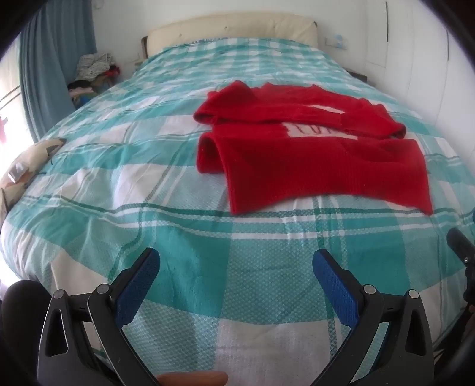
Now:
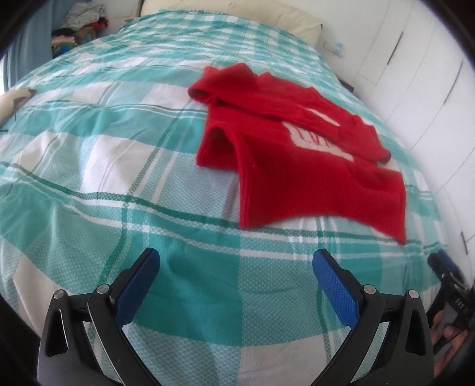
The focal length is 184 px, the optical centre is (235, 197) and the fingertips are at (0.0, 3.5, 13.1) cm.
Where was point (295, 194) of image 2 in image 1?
[287, 179]
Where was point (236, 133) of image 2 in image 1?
[219, 138]
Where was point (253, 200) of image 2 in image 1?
[241, 191]
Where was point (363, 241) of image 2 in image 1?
[373, 215]
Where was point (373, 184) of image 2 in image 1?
[381, 157]
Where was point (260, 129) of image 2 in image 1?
[258, 134]
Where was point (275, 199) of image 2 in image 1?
[264, 186]
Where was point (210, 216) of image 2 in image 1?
[207, 209]
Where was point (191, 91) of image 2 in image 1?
[196, 116]
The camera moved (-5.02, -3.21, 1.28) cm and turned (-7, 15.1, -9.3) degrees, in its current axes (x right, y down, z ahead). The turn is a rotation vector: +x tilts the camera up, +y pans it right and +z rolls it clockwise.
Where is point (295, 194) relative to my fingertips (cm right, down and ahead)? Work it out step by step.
In image 1: (287, 179)
Lens distortion: small
Corrected for the turn = (287, 179) rotated by (7, -15.1, 9.3) degrees = (242, 162)
Disparity in x = 242 - 295 = -53 px
Pixels from centre = 242 - 235 = 7 px
Depth = (focal length · move right - pixels from centre · move ahead) / disparity = (184 · (-5.02) - 7 · 1.28) / (-53) = (-923.68 - 8.96) / (-53) = -932.64 / (-53) = 17.6 cm
Right of the camera ≈ 6.0 cm
Down from the camera ≈ -0.3 cm
Offset = (right, down, depth) - fingertips = (6.0, -0.3, 17.6) - (0.0, 3.5, 13.1) = (6.0, -3.8, 4.5) cm
Would the fingertips close on that exact spot? no
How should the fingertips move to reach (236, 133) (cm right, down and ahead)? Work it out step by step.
In image 1: (219, 138)
Lens distortion: small
Corrected for the turn = (219, 138) rotated by (7, -15.1, 9.3) degrees = (179, 102)
Disparity in x = 179 - 236 = -57 px
Pixels from centre = 179 - 235 = -56 px
Depth = (focal length · move right - pixels from centre · move ahead) / disparity = (184 · (-5.02) - (-56) · 1.28) / (-57) = (-923.68 - (-71.68)) / (-57) = -852 / (-57) = 14.9 cm
Right of the camera ≈ 0.1 cm
Down from the camera ≈ -5.4 cm
Offset = (right, down, depth) - fingertips = (0.1, -5.4, 14.9) - (0.0, 3.5, 13.1) = (0.1, -8.9, 1.8) cm
Would the fingertips close on that exact spot? no
